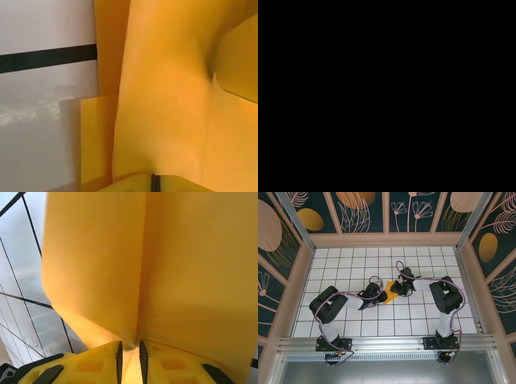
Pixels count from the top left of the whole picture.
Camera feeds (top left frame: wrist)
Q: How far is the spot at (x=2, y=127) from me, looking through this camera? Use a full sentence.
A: The estimated depth of the spot at (x=2, y=127) from the camera is 8.2 cm.
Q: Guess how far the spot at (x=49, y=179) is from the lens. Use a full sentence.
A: Measured from the camera, the spot at (x=49, y=179) is 8.8 cm away.
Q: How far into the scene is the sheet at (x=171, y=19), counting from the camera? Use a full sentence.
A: The photo places the sheet at (x=171, y=19) at a depth of 9.7 cm.
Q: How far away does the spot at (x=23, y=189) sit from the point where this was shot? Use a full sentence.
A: The camera is separated from the spot at (x=23, y=189) by 8.4 cm.
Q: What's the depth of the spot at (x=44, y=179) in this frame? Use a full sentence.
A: From the lens, the spot at (x=44, y=179) is about 8.7 cm away.
